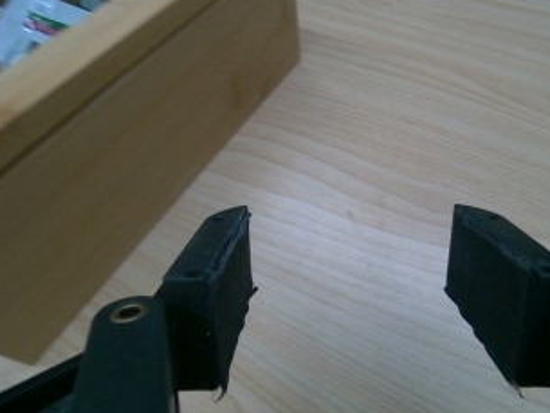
Q1. Can you tell me whether the point at (525, 163) or the point at (87, 247) is closer to the camera?
[A] the point at (87, 247)
[B] the point at (525, 163)
A1. [A]

Q2. Seen from the camera, which is farther off, the point at (412, 233) or the point at (197, 291)?
[A] the point at (412, 233)
[B] the point at (197, 291)
A2. [A]

Q3. Work out how far the point at (87, 247) is from the point at (197, 291).
[A] 7.3 centimetres
[B] 21.2 centimetres
[C] 12.4 centimetres
A3. [C]

Q4. Depth of the point at (202, 62) from the viewer?
[A] 19.0 centimetres
[B] 31.9 centimetres
A4. [A]

Q5. Can you tell if the point at (399, 148) is closer to the camera than the point at (15, 361)?
[A] No
[B] Yes
A5. [A]

Q6. Based on this photo, what's the distance between the point at (525, 163) and the point at (412, 233)?
[A] 4.6 centimetres
[B] 8.1 centimetres
[C] 2.6 centimetres
A6. [B]

